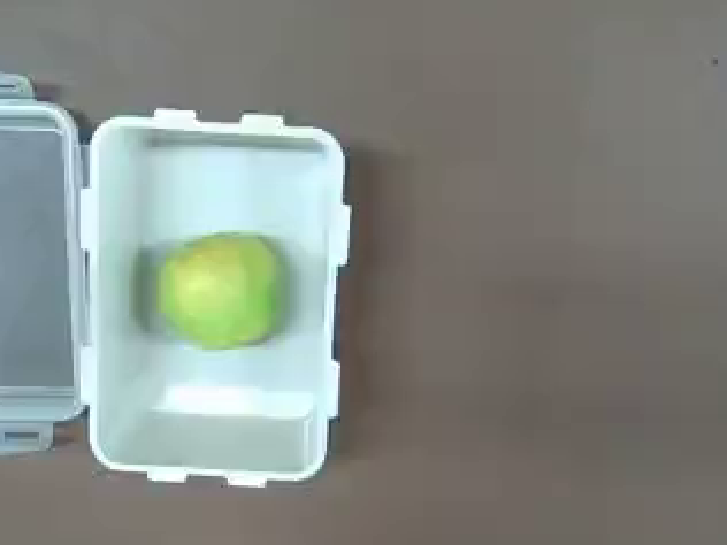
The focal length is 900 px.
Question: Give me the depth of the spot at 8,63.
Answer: 0.620 m.

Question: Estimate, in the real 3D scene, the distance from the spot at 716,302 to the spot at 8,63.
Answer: 0.528 m.

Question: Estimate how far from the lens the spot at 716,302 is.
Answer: 0.657 m.

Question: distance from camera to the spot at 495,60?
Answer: 0.629 m.

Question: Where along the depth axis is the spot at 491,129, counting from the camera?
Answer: 0.635 m.

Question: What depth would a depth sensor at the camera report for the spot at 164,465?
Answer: 0.559 m.

